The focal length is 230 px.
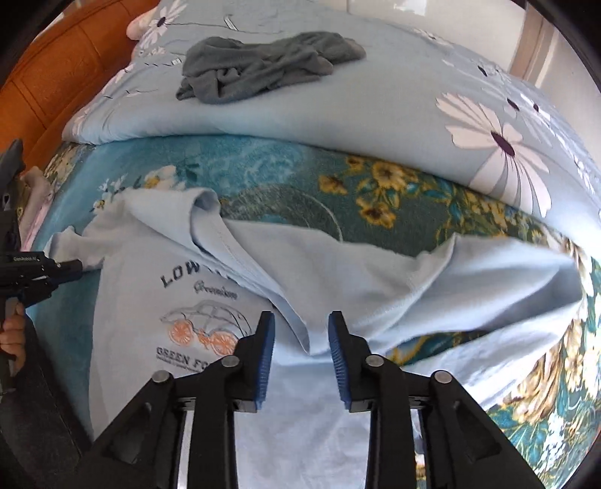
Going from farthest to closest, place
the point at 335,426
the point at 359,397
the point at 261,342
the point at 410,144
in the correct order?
the point at 410,144, the point at 335,426, the point at 261,342, the point at 359,397

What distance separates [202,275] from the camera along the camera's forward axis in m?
0.194

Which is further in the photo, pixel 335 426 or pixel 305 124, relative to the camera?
pixel 305 124

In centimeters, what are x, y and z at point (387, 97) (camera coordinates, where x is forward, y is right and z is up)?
(23.4, 11.7, 21.2)

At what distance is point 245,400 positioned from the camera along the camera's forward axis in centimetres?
6.5

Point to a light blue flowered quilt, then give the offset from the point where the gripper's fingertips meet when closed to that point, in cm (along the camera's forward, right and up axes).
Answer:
[375, 113], offset (9.3, 8.8, 20.8)

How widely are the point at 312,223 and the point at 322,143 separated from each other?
0.108m

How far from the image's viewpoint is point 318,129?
0.238 metres

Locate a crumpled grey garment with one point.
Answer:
[263, 64]

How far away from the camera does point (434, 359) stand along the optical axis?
15.2cm

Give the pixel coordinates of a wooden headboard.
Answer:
[56,75]

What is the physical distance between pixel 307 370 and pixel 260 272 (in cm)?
8.5

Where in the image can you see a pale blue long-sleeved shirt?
[301, 414]

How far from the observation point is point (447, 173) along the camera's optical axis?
21.3cm

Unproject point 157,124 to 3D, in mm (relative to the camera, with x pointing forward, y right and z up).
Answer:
(288, -241, 228)

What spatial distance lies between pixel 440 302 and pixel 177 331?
222mm

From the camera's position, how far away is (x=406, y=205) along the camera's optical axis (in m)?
0.218

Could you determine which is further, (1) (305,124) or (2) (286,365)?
(1) (305,124)

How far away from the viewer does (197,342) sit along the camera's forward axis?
17.3 cm

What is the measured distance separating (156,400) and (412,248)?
0.721ft

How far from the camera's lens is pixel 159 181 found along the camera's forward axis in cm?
27.1
